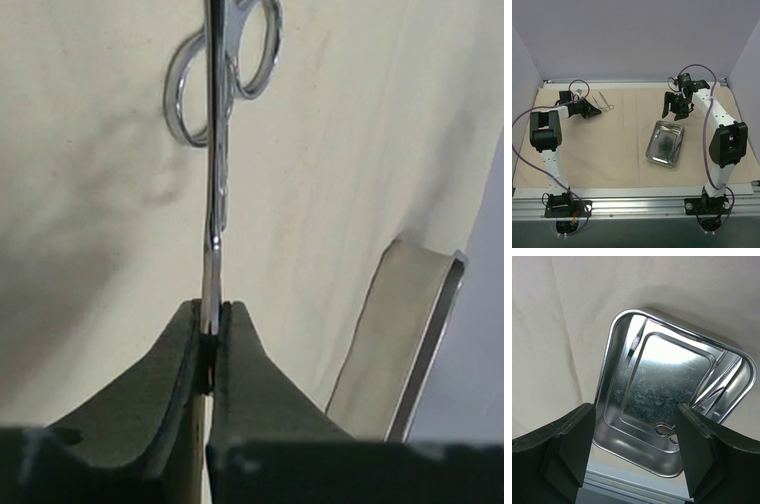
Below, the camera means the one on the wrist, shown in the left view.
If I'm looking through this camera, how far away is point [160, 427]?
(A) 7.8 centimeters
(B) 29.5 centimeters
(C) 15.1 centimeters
(A) 7.8 centimeters

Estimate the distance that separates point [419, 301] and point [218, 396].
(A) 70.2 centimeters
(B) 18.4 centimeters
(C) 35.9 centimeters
(C) 35.9 centimeters

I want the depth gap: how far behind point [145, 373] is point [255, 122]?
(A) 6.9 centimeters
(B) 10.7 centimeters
(B) 10.7 centimeters

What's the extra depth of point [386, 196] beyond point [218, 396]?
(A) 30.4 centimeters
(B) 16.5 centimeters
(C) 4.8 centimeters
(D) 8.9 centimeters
(A) 30.4 centimeters

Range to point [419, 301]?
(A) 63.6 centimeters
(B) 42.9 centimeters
(B) 42.9 centimeters

